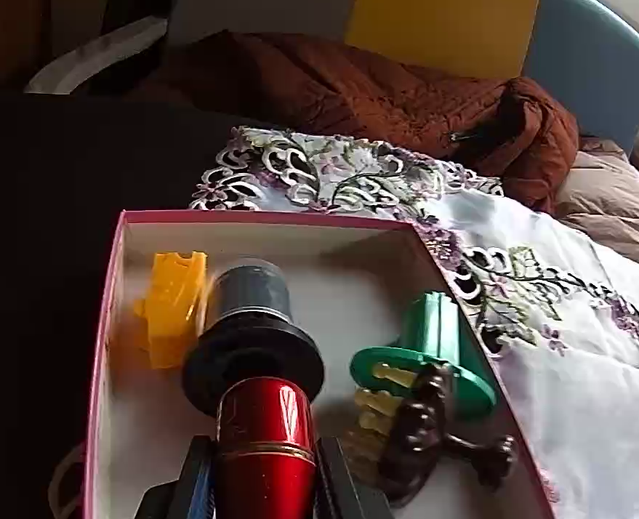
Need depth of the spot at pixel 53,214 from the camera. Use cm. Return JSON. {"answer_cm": 26.9}
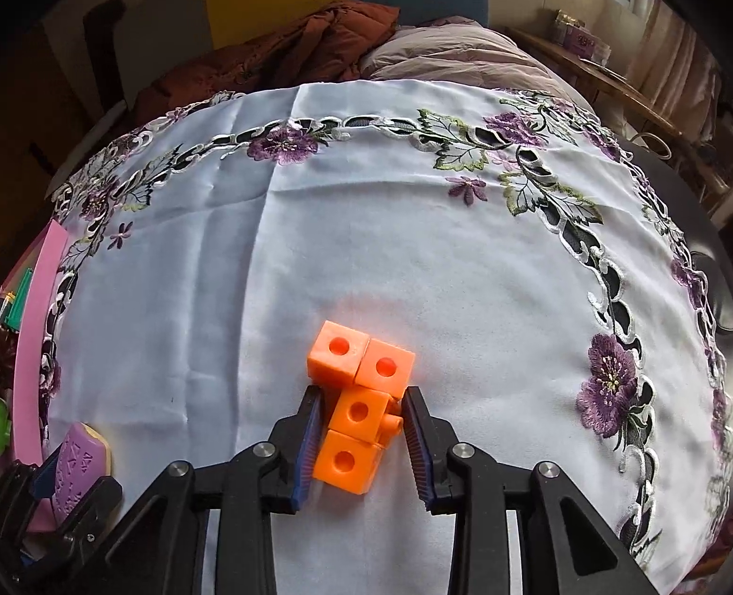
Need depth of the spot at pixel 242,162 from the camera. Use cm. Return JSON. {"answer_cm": 19.4}
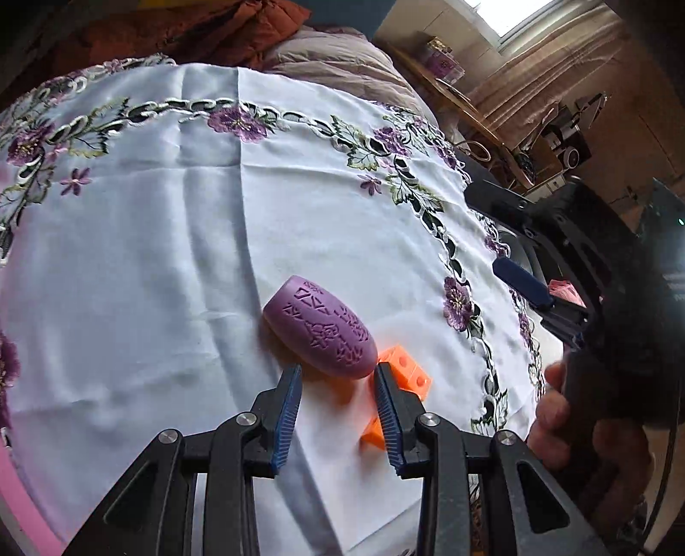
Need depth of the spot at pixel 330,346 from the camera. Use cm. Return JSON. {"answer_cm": 13.5}
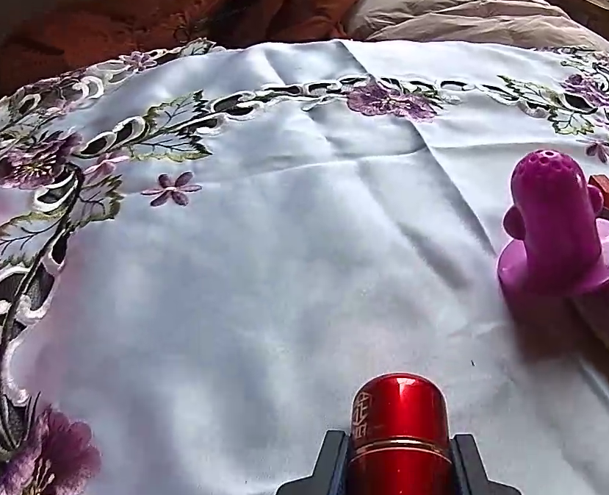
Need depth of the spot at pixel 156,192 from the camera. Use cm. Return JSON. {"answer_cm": 20.5}
